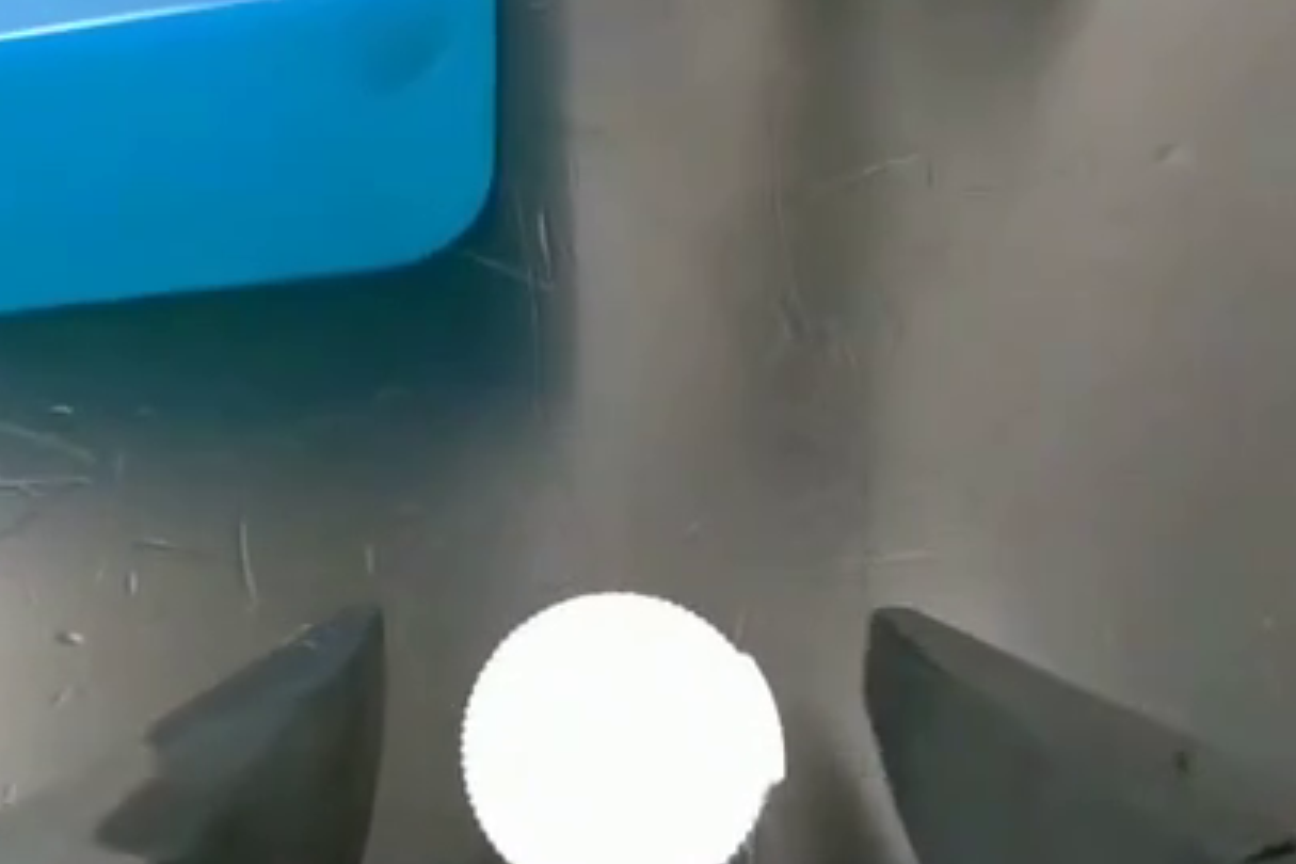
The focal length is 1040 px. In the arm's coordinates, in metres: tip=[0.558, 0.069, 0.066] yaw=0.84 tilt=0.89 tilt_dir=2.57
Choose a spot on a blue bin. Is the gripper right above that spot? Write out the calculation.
Blue bin: pixel (84, 91)
Spot straight below the gripper: (633, 648)
Error right in the image: about -0.069 m
Error up in the image: about 0.075 m
Image right, in the arm's axes = (cos(yaw), sin(yaw)) = (cos(0.84), sin(0.84)) = (0.667, 0.745)
Image up, in the arm's axes = (-sin(yaw), cos(yaw)) = (-0.745, 0.667)
Move = error right * image right + error up * image up = -0.069 * (0.667, 0.745) + 0.075 * (-0.745, 0.667) = (-0.102, -0.001) m
Goal = tip + move = (0.558, 0.069) + (-0.102, -0.001) = (0.456, 0.068) m
Length of the move = sqrt((-0.102)^2 + (-0.001)^2) = 0.102 m
Lined up (within 0.02 m)? 0.102 >= 0.02, so no
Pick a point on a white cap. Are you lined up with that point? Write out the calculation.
White cap: pixel (625, 728)
Spot straight below the gripper: (633, 648)
Error right in the image: about 0.001 m
Error up in the image: about -0.014 m
Image right, in the arm's axes = (cos(yaw), sin(yaw)) = (cos(0.84), sin(0.84)) = (0.667, 0.745)
Image up, in the arm's axes = (-sin(yaw), cos(yaw)) = (-0.745, 0.667)
Move = error right * image right + error up * image up = 0.001 * (0.667, 0.745) + (-0.014) * (-0.745, 0.667) = (0.011, -0.009) m
Goal = tip + move = (0.558, 0.069) + (0.011, -0.009) = (0.569, 0.060) m
Length of the move = sqrt(0.011^2 + (-0.009)^2) = 0.014 m
Lined up (within 0.02 m)? 0.014 < 0.02, so yes
